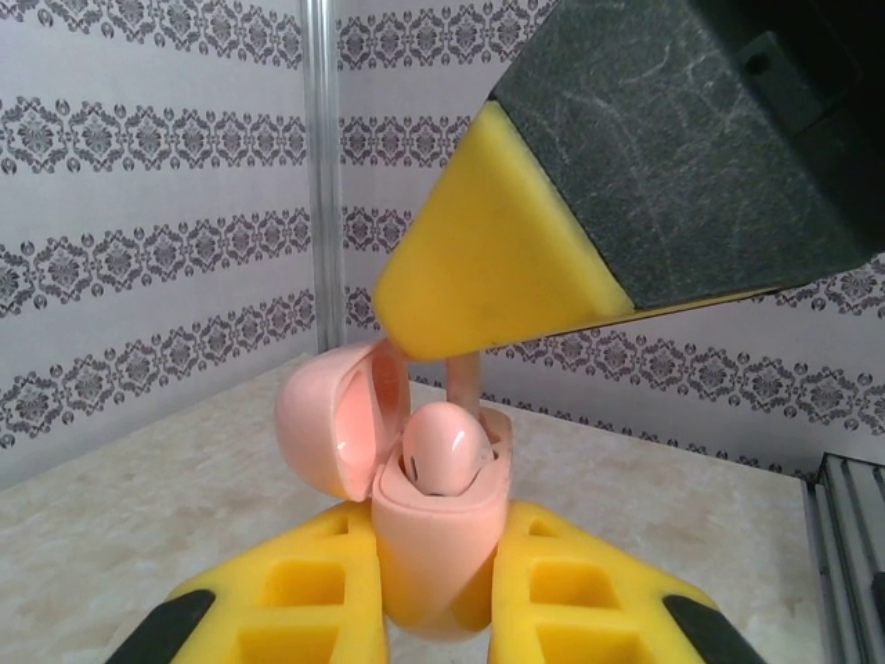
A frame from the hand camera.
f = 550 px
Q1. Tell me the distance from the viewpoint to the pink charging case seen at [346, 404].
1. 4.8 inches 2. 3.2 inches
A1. 2. 3.2 inches

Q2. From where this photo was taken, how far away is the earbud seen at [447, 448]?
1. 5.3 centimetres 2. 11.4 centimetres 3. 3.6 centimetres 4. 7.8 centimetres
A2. 4. 7.8 centimetres

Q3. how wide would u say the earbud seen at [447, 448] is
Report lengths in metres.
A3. 0.013 metres

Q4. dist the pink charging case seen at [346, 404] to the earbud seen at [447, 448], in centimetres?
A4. 1.6 centimetres

